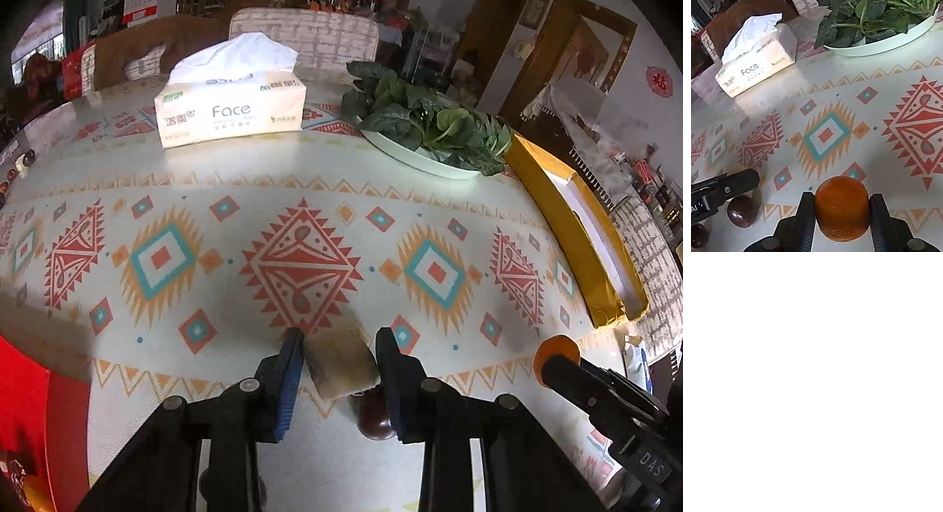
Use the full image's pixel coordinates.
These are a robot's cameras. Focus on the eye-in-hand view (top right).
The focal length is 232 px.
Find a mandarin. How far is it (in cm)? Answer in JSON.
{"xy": [842, 213], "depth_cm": 10.6}
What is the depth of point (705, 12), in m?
5.075
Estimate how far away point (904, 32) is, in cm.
21.7
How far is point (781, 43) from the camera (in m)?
0.320
